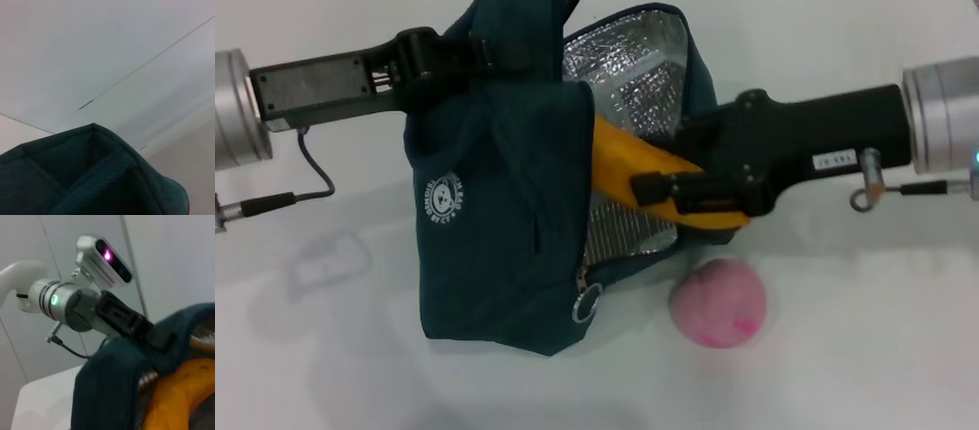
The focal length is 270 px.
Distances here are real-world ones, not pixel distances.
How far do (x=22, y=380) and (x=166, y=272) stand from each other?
102.8 centimetres

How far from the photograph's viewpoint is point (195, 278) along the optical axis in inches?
31.85

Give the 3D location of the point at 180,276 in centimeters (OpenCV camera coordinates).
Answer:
(23.3, -14.6, 89.6)

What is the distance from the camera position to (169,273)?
962mm

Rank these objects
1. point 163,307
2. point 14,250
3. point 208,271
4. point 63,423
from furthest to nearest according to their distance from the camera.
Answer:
1. point 14,250
2. point 163,307
3. point 208,271
4. point 63,423

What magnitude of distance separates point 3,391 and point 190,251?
1.285 metres

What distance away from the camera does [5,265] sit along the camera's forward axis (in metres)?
1.364

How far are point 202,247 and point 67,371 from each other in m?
0.482

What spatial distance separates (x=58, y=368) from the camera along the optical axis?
1543mm

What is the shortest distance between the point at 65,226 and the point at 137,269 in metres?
0.400

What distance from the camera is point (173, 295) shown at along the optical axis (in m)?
0.994

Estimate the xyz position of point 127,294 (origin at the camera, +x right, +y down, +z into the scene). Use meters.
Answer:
(0.105, -0.143, 1.422)

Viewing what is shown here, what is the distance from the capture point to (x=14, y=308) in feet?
4.690

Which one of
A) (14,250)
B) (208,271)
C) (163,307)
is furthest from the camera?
(14,250)

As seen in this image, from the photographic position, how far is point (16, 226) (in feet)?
4.304

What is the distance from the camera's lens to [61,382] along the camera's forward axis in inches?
27.66

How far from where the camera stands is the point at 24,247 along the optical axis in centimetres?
134.2

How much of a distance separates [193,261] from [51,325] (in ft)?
2.927

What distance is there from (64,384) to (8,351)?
36.09 inches

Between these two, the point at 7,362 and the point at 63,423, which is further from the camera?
the point at 7,362

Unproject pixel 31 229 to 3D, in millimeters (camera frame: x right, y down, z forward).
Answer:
(-366, -444, 1318)
